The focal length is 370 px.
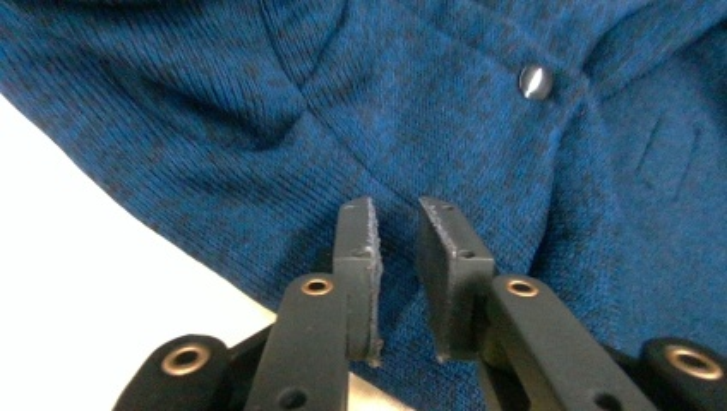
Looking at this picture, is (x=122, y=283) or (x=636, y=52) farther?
(x=636, y=52)

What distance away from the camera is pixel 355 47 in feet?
0.45

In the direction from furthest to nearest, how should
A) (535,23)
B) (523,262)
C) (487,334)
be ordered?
1. (535,23)
2. (523,262)
3. (487,334)

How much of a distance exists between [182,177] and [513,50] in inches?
5.56

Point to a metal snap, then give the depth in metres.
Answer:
(535, 83), 0.157 metres

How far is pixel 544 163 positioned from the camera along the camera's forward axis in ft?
0.46

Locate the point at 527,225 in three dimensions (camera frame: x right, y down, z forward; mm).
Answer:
(55, 7, 125)

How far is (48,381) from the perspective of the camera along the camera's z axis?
10.6 centimetres

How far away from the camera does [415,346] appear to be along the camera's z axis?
0.344 feet

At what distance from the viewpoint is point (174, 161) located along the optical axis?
10.2 centimetres

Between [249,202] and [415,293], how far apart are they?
5.7 centimetres

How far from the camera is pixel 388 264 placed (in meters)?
0.12

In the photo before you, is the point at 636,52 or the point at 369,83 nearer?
the point at 369,83

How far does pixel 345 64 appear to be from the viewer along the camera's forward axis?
13.3 centimetres

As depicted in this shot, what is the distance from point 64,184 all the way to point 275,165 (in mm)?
56

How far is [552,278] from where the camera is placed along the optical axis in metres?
0.12

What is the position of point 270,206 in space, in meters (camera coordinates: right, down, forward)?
(-0.027, 0.000, 0.108)

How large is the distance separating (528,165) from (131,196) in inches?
5.13

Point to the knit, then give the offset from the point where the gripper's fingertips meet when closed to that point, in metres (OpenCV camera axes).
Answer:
[429, 112], offset (0.015, -0.043, 0.028)
